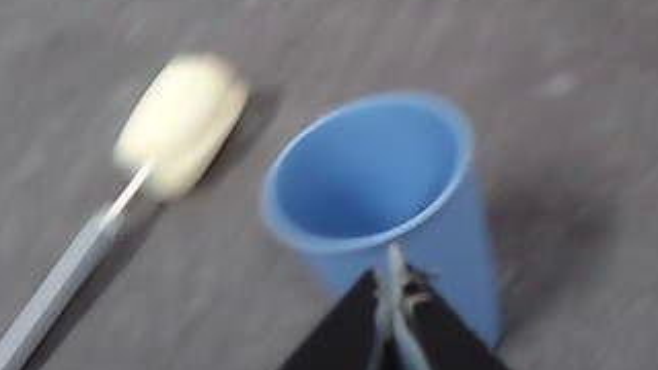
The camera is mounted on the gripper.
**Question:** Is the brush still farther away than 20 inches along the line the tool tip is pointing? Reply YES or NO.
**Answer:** NO

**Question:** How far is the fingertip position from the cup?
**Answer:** 10.6 inches

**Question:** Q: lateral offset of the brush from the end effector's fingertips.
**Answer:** 6.5 inches left

